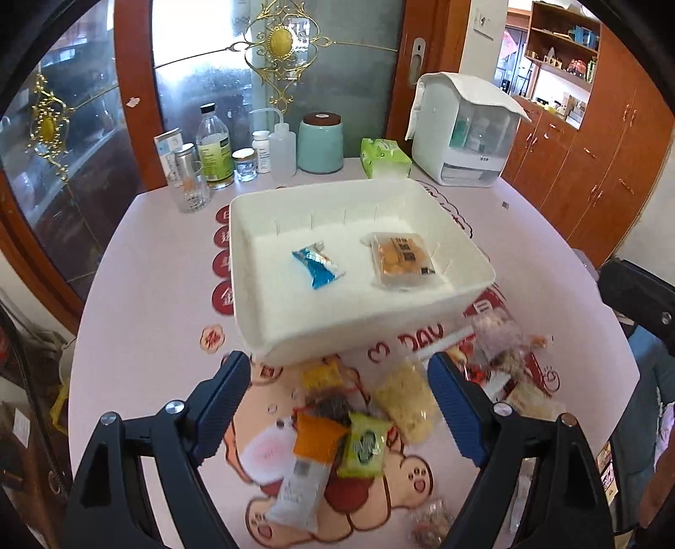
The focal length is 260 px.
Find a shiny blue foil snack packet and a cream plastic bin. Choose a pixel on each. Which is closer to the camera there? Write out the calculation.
Shiny blue foil snack packet: at (324, 271), depth: about 36.5 cm
Cream plastic bin: at (289, 323), depth: about 32.7 cm
Comparison: 32.7 < 36.5
Closer: cream plastic bin
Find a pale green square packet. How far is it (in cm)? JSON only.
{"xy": [383, 158], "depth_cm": 53.1}
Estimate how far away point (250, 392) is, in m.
0.270
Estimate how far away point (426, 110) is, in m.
0.505
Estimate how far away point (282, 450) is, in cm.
23.2
